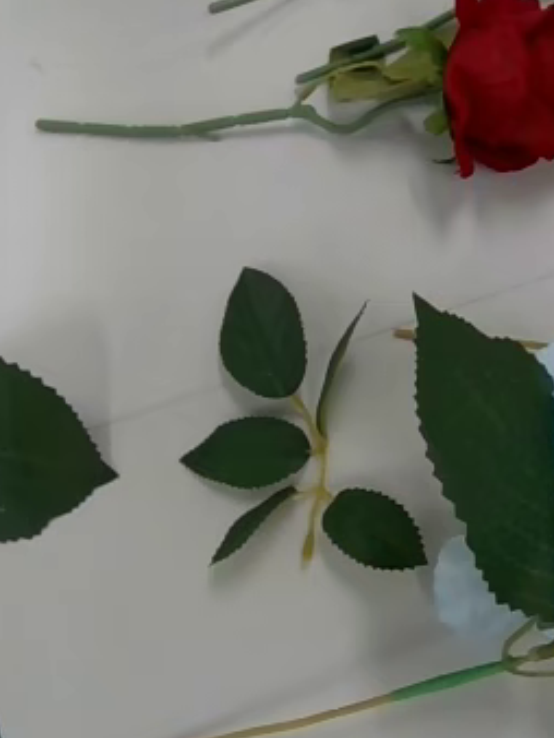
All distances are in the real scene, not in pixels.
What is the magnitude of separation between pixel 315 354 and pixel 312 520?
0.243 ft

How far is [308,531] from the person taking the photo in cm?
36.3

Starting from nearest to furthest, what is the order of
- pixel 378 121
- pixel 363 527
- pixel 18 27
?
pixel 363 527, pixel 378 121, pixel 18 27

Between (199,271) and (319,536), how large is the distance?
146 millimetres

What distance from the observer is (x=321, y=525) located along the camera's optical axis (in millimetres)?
349

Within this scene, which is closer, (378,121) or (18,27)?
(378,121)

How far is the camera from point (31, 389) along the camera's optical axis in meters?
0.40

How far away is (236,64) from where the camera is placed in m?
0.47

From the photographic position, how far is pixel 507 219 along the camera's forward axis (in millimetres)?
384

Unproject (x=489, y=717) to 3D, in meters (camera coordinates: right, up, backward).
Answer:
(0.078, -0.126, -0.316)

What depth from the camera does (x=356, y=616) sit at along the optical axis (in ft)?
1.13

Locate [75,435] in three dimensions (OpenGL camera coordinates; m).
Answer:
(-0.090, -0.029, -0.401)

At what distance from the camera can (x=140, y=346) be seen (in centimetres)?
42.3

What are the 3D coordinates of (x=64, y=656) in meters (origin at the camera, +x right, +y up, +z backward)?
(-0.088, -0.119, -0.380)

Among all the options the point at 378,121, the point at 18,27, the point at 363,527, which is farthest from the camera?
the point at 18,27

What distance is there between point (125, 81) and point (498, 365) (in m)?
0.32

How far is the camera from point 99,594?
385 millimetres

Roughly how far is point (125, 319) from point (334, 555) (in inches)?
6.27

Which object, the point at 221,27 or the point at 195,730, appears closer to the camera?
the point at 195,730

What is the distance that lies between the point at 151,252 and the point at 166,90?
0.344 feet

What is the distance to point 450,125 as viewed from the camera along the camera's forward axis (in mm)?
371

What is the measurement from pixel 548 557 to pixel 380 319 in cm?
15.6
